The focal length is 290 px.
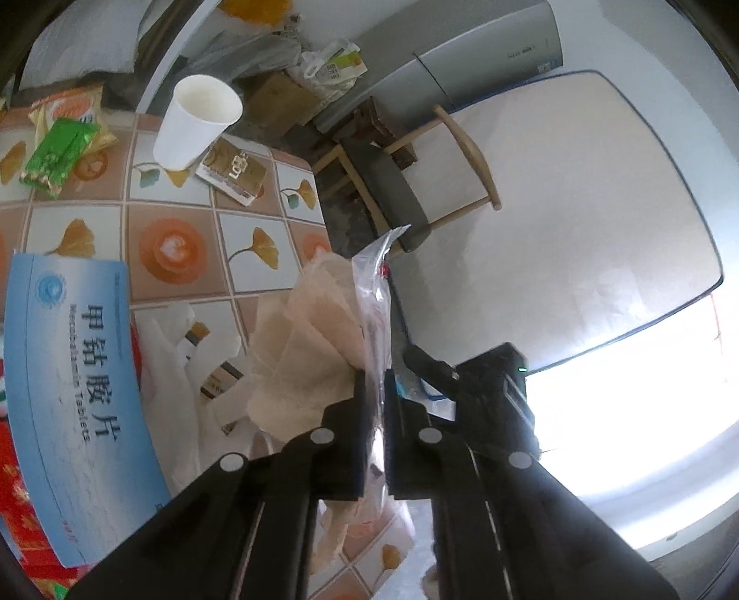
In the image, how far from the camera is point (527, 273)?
114.3 cm

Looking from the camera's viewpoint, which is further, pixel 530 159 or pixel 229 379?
pixel 530 159

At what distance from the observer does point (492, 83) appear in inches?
48.57

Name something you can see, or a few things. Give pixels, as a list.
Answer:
- clear plastic wrapper (377, 296)

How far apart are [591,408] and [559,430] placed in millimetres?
221

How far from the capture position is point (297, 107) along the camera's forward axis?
1.067 meters

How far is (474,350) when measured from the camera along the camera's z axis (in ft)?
4.119

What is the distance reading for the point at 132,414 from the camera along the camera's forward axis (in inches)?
3.23

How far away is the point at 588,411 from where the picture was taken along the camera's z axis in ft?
3.487

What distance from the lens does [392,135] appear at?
1.081 m

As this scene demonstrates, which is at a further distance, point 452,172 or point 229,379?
point 452,172

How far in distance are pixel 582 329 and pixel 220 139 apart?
1.367m

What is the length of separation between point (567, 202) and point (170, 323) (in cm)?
145.0

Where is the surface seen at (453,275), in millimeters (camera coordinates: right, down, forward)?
(393, -118, 1315)

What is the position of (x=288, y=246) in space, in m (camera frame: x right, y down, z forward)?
(-0.092, -0.062, 0.318)

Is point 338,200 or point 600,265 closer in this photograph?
point 600,265

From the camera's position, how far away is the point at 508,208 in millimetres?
1193

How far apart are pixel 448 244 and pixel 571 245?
0.595 meters
